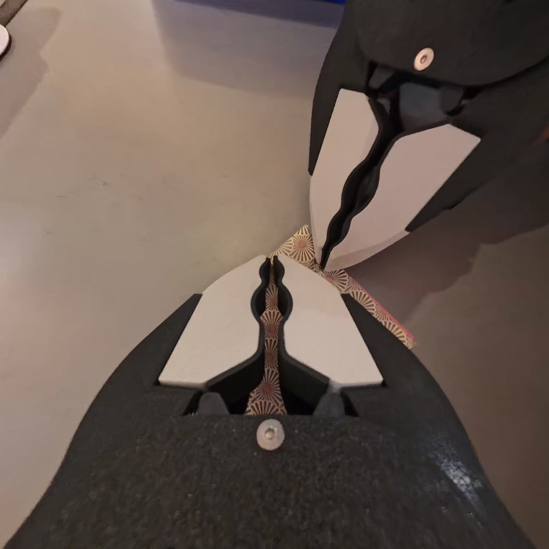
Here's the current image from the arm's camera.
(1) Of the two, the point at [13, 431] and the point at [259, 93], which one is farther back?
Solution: The point at [259, 93]
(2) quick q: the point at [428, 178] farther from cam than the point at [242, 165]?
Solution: Nope
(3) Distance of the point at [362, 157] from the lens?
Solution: 4.3 inches
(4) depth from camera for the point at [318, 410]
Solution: 2.2 inches
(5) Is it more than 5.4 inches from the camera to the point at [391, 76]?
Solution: Nope
